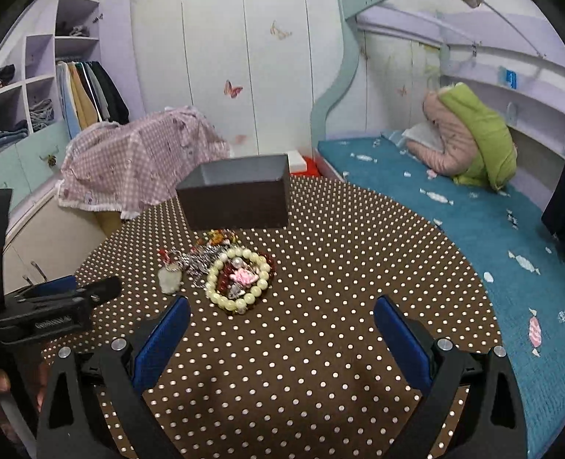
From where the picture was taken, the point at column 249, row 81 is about 122.4 cm away.
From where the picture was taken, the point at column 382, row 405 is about 11.3 cm away.
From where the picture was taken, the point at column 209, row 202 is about 27.8 cm away.
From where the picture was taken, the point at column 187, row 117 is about 102.7 cm away.
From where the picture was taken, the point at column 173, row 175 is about 93.1 cm away.
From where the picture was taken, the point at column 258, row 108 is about 134.0 cm away.
